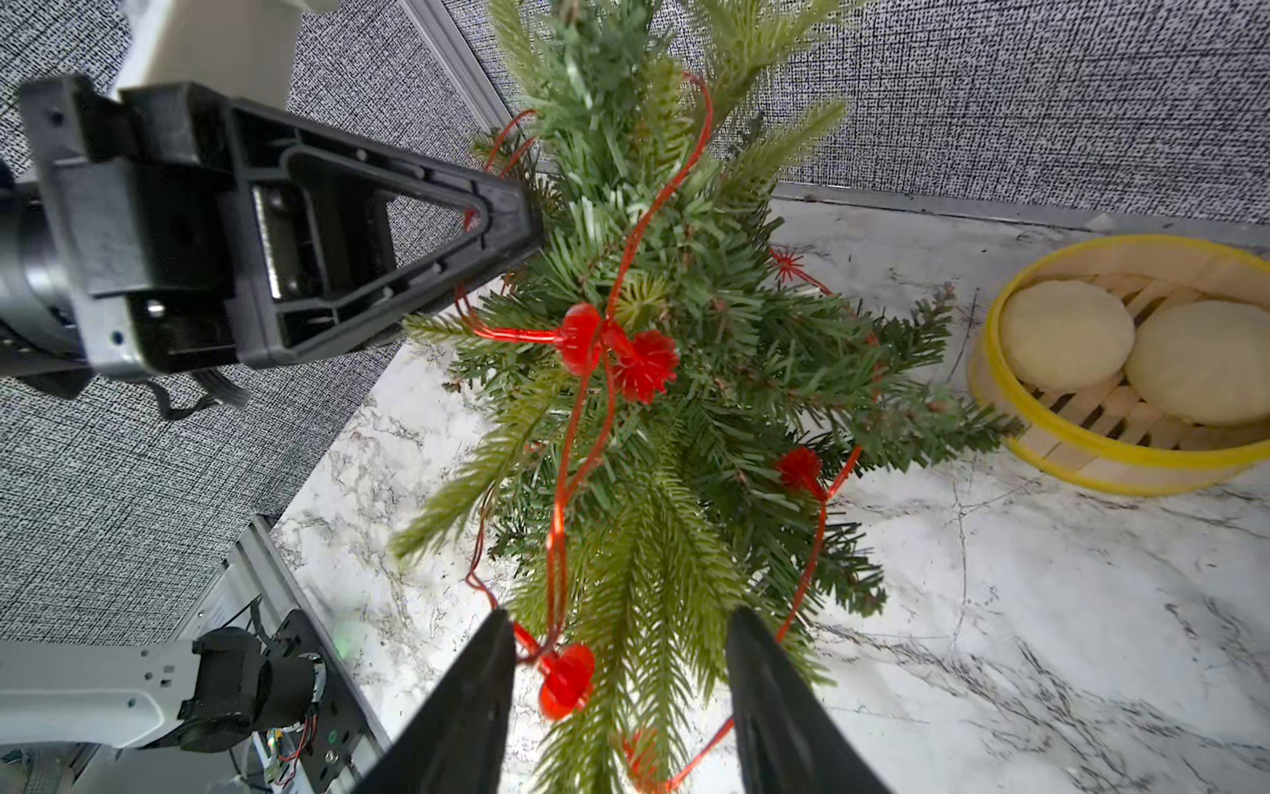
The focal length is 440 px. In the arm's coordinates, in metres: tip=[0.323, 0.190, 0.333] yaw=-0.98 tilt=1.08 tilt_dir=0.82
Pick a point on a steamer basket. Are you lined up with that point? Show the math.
Steamer basket: pixel (1113, 466)
Going straight down, the gripper lands at: (778, 676)
Offset right in the image ~ 0.231 m
Offset up in the image ~ 0.106 m
Image right, in the arm's axes = (cos(yaw), sin(yaw)) = (cos(-0.98), sin(-0.98)) = (0.557, -0.830)
Image up, in the arm's axes = (-sin(yaw), cos(yaw)) = (0.830, 0.557)
Move = offset right * image right + offset up * image up = 0.231 * (0.557, -0.830) + 0.106 * (0.830, 0.557) = (0.217, -0.133) m
New position = tip + move = (0.323, 0.190) + (0.217, -0.133) = (0.540, 0.057) m
Distance to move = sqrt(0.217**2 + (-0.133)**2) = 0.255 m
Lined up (within 0.02 m)? 0.255 >= 0.02, so no
